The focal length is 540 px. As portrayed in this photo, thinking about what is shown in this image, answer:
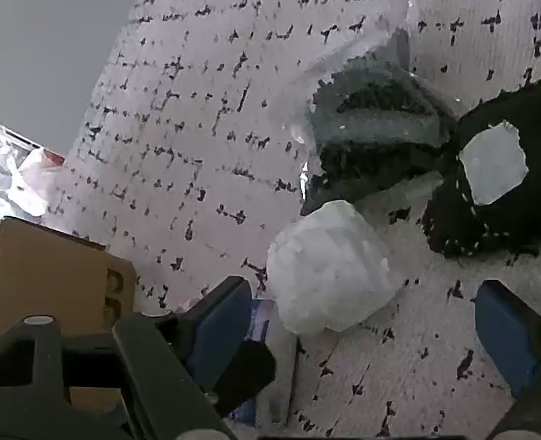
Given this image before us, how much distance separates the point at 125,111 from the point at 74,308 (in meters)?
0.190

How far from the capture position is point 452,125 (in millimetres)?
184

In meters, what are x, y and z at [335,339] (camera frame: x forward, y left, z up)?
(0.201, -0.023, -0.045)

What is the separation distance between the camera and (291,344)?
21.4cm

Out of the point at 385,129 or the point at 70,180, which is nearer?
the point at 385,129

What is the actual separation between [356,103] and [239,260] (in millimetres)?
106

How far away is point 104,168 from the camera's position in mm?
430

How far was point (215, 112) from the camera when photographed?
0.330 m

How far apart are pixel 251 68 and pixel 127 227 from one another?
14.2 centimetres

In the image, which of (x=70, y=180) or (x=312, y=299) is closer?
(x=312, y=299)

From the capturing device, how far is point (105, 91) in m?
0.477

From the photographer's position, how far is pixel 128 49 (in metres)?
0.465

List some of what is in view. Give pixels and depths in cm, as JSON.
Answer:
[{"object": "white crumpled wad", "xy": [330, 278], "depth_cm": 18.2}]

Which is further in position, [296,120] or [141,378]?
[296,120]

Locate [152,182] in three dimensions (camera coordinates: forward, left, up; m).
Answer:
(0.362, 0.080, 0.024)

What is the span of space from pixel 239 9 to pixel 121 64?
16.8 cm

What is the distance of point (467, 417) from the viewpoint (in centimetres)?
14.7

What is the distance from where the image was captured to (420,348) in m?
0.170
